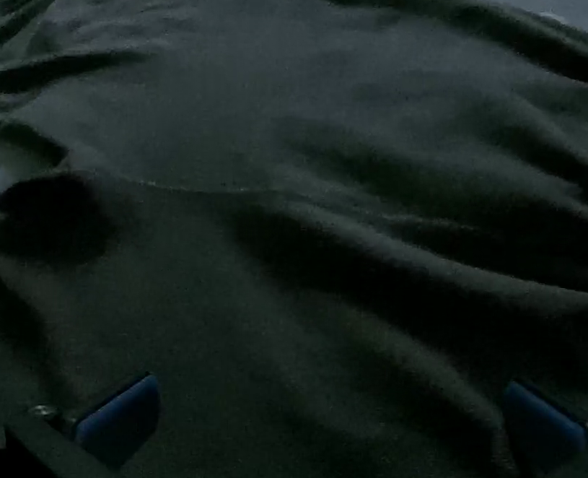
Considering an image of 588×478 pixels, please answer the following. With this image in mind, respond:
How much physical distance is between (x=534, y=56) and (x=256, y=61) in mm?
143

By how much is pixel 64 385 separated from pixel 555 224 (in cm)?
18.0

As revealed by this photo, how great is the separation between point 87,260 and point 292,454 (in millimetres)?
114

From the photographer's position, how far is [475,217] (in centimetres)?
17.7

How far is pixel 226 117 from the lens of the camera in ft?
0.795

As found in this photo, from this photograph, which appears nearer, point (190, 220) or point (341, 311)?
point (341, 311)

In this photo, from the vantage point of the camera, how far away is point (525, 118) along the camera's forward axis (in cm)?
19.9

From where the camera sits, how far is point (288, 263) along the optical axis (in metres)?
0.185

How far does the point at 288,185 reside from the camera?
20.3cm

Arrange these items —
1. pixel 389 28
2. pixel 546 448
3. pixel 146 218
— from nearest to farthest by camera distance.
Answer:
pixel 546 448
pixel 146 218
pixel 389 28

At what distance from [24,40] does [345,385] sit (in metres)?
0.372

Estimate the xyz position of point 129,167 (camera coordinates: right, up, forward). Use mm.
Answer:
(-74, 32, 234)

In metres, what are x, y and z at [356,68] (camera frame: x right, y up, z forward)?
(0.030, 0.083, 0.251)

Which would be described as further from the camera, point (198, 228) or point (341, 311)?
point (198, 228)

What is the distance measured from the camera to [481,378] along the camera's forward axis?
0.148m

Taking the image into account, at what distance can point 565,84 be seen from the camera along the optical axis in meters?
0.218

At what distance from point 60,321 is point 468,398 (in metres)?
0.147

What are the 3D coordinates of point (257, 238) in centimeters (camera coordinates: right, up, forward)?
(-1.3, 0.0, 19.4)

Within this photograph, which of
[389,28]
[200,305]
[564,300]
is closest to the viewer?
[564,300]

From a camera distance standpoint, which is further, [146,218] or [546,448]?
[146,218]

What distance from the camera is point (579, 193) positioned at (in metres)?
0.171

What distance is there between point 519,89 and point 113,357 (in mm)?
200

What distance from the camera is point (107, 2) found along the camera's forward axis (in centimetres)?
37.2
